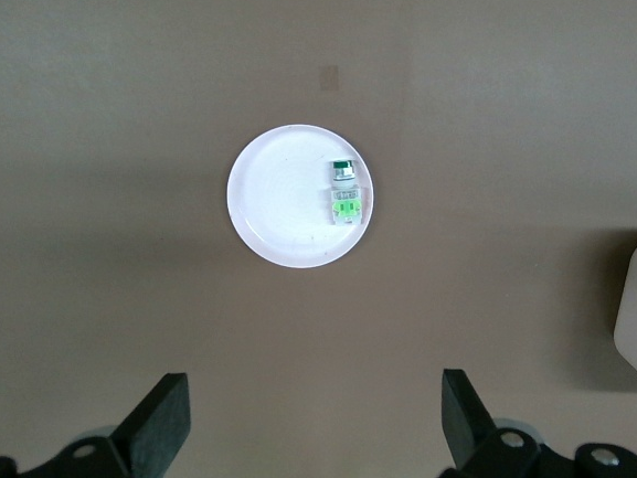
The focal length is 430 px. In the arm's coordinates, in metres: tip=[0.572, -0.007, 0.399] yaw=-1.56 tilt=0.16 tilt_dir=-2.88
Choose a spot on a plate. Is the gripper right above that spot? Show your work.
Plate: pixel (278, 198)
Going straight down, the gripper lands at: (325, 191)
Gap right in the image ≈ -0.060 m
Gap up in the image ≈ -0.007 m
Image right, in the arm's axes = (cos(yaw), sin(yaw)) = (cos(-1.56), sin(-1.56)) = (0.011, -1.000)
Image up, in the arm's axes = (-sin(yaw), cos(yaw)) = (1.000, 0.011)
Move = gap right × image right + gap up × image up = -0.060 × (0.011, -1.000) + (-0.007) × (1.000, 0.011) = (-0.008, 0.060) m
New position = tip + move = (0.572, -0.007) + (-0.008, 0.060) = (0.564, 0.053) m
Length of the move = √((-0.008)² + 0.060²) = 0.061 m
Lined up (within 0.02 m)? 0.061 ≥ 0.02, so no
